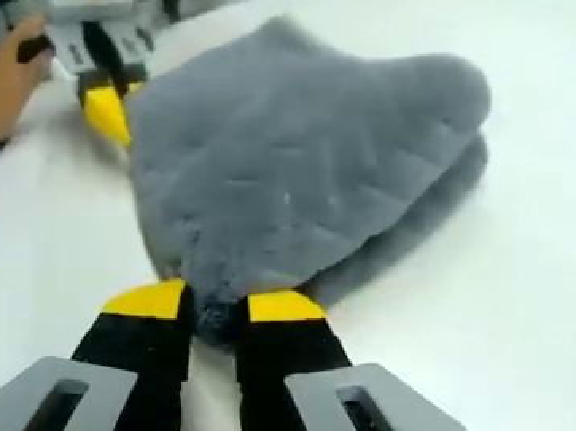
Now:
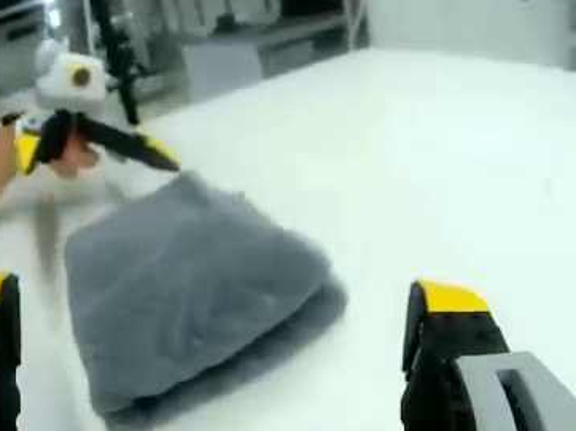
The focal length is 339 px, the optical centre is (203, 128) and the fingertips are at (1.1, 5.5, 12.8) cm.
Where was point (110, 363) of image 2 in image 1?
[220, 245]
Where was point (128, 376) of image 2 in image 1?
[251, 260]
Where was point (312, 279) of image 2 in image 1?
[477, 113]
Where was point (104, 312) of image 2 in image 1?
[199, 176]
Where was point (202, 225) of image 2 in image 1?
[311, 66]
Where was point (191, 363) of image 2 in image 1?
[351, 230]
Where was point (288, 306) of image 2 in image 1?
[454, 149]
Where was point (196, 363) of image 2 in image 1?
[357, 229]
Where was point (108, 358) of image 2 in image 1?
[216, 239]
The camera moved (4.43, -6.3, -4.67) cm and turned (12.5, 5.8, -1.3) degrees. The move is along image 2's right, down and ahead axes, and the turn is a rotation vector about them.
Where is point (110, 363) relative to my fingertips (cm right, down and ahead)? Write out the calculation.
In image 1: (220, 245)
Lens distortion: too large to triangulate
Depth ≈ 14.6 cm
Right of the camera ≈ -5.0 cm
Down from the camera ≈ 12.7 cm
From the fingertips = (right, down, depth) - fingertips = (-5.0, 12.7, 14.6) - (1.1, 5.5, 12.8) = (-6.1, 7.2, 1.8) cm
Is that point where the fingertips would close? no
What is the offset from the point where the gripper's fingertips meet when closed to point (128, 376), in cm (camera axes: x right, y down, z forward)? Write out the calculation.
In image 1: (251, 260)
Lens distortion: too large to triangulate
Depth ≈ 13.9 cm
Right of the camera ≈ -3.9 cm
Down from the camera ≈ 12.9 cm
From the fingertips = (right, down, depth) - fingertips = (-3.9, 12.9, 13.9) - (1.1, 5.5, 12.8) = (-5.0, 7.4, 1.1) cm
Is that point where the fingertips would close? no
